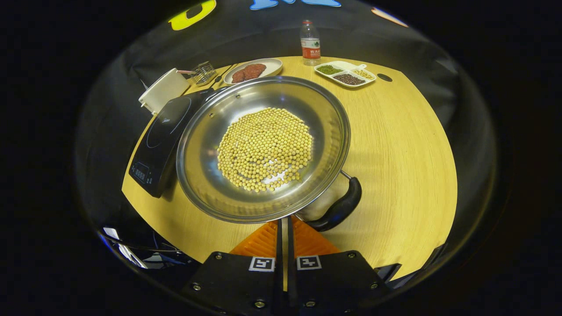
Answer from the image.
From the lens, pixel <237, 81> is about 14 inches away.
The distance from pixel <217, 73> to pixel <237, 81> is 9 inches.
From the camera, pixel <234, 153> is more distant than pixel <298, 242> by 5 inches.
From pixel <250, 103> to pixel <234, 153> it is 4 inches.
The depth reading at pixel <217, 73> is 18 inches.
